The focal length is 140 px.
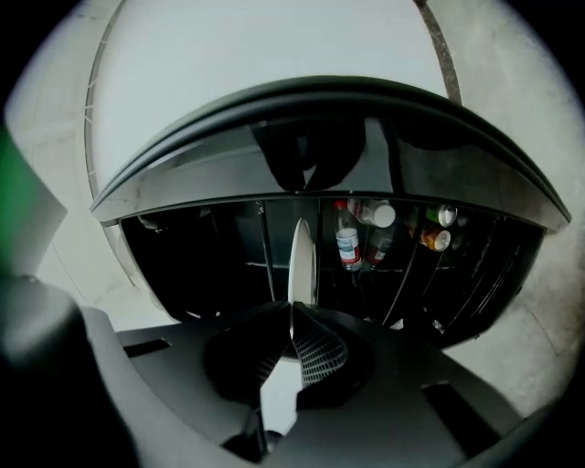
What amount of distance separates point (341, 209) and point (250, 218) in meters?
0.295

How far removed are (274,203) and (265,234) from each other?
0.278 metres

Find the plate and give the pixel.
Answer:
(300,260)

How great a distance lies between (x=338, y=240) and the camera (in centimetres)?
38.1

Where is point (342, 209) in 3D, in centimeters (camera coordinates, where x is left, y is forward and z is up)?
(-13.2, 35.9, 6.9)

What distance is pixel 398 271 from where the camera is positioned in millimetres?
420

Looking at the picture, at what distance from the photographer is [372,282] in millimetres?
399

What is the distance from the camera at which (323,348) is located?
0.067m

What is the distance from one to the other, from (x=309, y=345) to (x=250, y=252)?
1.533 ft

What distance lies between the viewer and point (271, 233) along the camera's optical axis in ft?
1.538

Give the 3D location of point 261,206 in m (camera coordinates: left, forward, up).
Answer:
(0.036, 0.152, 0.033)

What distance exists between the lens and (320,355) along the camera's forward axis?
2.68 inches

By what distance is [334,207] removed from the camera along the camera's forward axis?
0.371m

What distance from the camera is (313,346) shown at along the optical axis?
7.5cm
